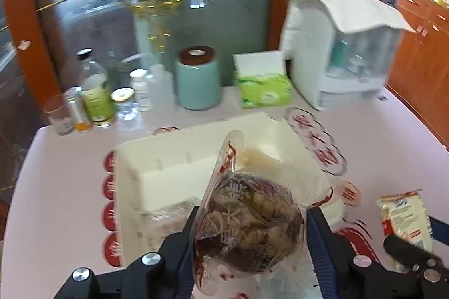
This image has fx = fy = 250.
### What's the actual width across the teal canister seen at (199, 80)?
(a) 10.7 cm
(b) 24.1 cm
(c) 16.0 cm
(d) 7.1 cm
(a) 10.7 cm

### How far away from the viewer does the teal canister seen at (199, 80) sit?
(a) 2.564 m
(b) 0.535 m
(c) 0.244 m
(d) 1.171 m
(b) 0.535 m

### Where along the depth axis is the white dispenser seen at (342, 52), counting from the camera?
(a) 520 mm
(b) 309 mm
(a) 520 mm

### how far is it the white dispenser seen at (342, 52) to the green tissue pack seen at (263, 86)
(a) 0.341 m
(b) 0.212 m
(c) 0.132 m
(b) 0.212 m

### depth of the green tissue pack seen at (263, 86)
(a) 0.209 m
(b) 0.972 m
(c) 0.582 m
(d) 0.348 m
(c) 0.582 m

